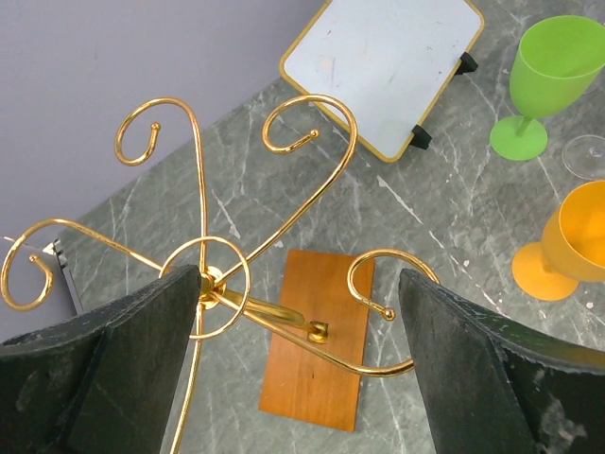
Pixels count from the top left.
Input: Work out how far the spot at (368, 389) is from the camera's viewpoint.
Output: about 0.455m
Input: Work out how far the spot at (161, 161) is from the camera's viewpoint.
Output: about 0.662m
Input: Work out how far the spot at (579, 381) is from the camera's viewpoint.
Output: about 0.055m
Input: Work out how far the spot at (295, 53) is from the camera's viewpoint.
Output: about 0.489m
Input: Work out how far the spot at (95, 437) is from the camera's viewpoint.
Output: about 0.078m
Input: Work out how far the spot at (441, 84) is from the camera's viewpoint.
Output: about 0.550m
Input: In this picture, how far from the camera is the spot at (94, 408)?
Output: about 0.077m
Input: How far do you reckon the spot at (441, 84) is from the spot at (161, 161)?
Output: about 0.484m
